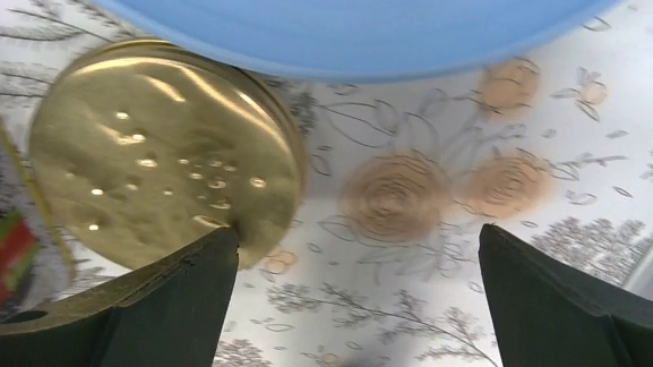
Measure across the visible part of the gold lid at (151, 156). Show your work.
Actual size ≈ 7.6 cm
Edges: (36, 112), (294, 211)
Size in pixels = √((294 − 36)² + (211 − 112)²) = 276 px
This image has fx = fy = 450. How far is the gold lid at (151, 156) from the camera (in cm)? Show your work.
Distance from the camera = focal length × actual size ÷ size in pixels = 450 × 7.6 ÷ 276 = 12.4 cm
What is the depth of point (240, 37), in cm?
10.4
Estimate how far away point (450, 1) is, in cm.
11.4
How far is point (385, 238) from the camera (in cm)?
17.3
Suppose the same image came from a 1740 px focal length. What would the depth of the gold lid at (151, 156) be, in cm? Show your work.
Distance from the camera = focal length × actual size ÷ size in pixels = 1740 × 7.6 ÷ 276 = 47.9 cm
